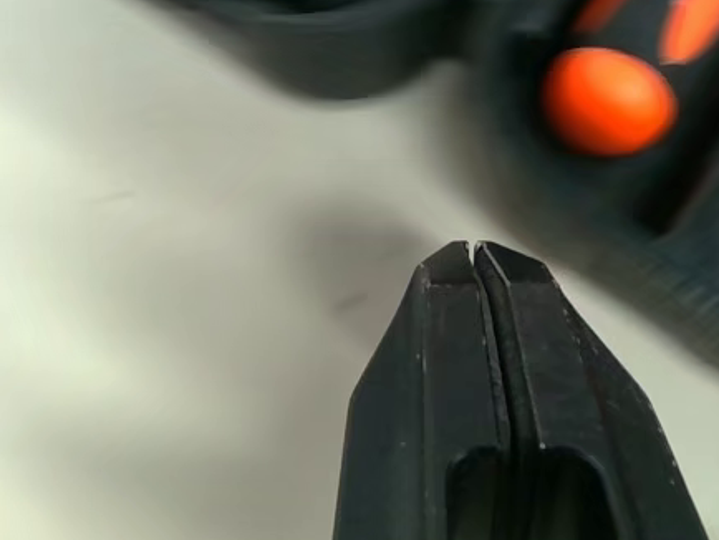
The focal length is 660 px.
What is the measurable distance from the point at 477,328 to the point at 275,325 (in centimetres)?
5.2

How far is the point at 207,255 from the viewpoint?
0.396 feet

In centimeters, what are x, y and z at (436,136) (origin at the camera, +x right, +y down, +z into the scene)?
(1.5, -2.6, 12.4)

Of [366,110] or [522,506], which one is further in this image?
[366,110]

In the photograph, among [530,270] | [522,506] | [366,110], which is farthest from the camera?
[366,110]

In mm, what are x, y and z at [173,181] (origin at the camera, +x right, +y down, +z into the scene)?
(-35, -17, 126)

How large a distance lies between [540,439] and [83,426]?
8.2 cm

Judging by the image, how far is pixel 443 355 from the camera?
6.8 centimetres

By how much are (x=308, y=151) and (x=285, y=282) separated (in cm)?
2.6

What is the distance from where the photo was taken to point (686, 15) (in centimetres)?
10.8

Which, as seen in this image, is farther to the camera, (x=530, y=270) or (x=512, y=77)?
(x=512, y=77)

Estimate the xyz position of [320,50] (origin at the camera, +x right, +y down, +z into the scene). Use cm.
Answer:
(-0.7, -4.0, 11.7)

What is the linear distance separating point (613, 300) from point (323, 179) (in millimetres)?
57

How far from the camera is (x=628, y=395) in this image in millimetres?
65

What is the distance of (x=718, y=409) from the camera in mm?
103

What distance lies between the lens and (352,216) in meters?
0.120

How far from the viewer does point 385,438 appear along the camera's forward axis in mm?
62

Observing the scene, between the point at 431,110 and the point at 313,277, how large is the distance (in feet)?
0.132

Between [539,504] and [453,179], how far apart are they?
70 mm

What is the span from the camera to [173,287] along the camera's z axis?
4.69 inches

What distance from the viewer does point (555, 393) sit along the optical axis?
0.063 metres

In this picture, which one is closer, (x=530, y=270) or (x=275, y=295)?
(x=530, y=270)

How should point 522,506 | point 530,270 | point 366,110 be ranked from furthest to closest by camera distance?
point 366,110
point 530,270
point 522,506
